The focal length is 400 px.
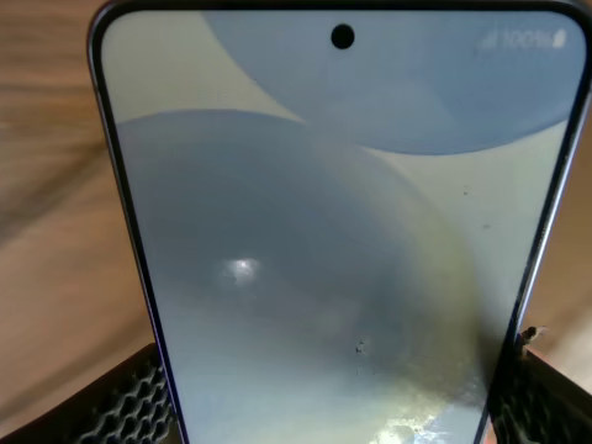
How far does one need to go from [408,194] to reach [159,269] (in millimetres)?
50

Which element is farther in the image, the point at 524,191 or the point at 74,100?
the point at 74,100

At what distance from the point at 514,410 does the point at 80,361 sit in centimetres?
30.8

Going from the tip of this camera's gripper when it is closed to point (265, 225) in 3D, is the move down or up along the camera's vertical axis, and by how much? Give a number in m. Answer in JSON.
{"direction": "up", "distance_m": 0.033}

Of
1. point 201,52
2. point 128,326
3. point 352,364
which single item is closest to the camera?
point 201,52

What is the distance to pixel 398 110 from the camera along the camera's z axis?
0.214ft

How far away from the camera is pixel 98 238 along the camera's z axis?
22.9 centimetres

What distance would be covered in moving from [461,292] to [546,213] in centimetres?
2.2

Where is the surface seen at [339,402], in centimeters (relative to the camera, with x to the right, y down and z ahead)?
(1.0, 4.3, 9.4)

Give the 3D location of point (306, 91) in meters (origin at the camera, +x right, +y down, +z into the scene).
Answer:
(0.002, -0.021, 0.065)

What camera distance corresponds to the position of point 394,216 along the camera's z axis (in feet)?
0.24

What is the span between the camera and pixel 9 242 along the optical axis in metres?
0.19

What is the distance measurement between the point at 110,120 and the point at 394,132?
4.8 cm

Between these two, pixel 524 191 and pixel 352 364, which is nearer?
pixel 524 191

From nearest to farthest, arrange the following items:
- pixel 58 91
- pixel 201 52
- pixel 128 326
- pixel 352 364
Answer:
pixel 201 52
pixel 352 364
pixel 58 91
pixel 128 326

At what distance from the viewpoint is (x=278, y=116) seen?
6.7 cm

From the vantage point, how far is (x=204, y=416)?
0.320 feet

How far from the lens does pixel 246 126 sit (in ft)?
0.22

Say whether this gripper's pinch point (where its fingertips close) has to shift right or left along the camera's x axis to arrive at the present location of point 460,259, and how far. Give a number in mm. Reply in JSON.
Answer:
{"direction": "right", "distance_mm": 27}

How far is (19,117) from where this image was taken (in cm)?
15.7

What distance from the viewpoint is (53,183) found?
0.19 meters

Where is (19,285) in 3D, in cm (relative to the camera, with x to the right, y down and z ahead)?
(-14.2, 3.3, 21.2)

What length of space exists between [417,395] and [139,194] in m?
0.07

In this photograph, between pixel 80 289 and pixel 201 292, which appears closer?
pixel 201 292

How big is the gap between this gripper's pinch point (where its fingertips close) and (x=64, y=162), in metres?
0.15

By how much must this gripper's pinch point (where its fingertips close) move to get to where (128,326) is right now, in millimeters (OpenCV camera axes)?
(-133, 47, 221)
